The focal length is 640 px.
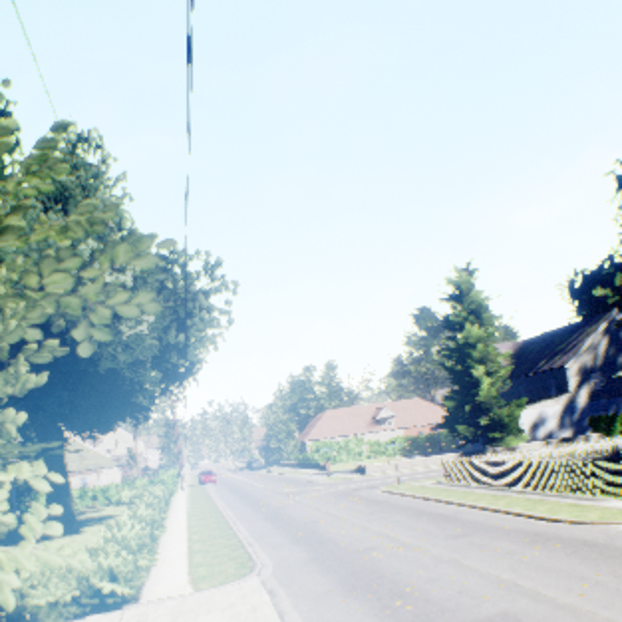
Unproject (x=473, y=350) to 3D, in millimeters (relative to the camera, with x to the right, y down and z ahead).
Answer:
(12992, 3698, 54026)

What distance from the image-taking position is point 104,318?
2.86m

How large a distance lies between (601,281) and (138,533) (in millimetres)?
60876

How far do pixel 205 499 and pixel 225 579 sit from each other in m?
30.0

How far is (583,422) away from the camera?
2291 inches

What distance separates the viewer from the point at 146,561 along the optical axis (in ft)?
54.7

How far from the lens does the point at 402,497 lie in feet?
101

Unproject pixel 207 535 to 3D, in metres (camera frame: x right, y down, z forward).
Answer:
(-4.16, 9.05, 24.11)

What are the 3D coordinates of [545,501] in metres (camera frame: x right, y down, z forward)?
(8.20, 6.89, 22.78)

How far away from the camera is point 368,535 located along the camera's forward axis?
20262 millimetres

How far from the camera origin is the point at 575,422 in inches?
2285

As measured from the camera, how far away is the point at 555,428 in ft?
189

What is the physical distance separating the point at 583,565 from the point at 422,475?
3004cm

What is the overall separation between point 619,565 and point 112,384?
22.6 metres

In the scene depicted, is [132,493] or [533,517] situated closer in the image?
[533,517]

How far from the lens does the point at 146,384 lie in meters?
30.1

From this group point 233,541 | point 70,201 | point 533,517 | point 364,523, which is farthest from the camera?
point 70,201

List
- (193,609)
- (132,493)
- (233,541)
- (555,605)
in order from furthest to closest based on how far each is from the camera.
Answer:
(132,493)
(233,541)
(193,609)
(555,605)

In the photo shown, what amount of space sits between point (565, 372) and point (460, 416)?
35.9 ft

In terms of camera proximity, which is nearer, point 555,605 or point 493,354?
point 555,605

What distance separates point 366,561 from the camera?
16014 mm

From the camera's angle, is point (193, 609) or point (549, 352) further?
point (549, 352)

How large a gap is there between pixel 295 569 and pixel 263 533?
26.5 ft
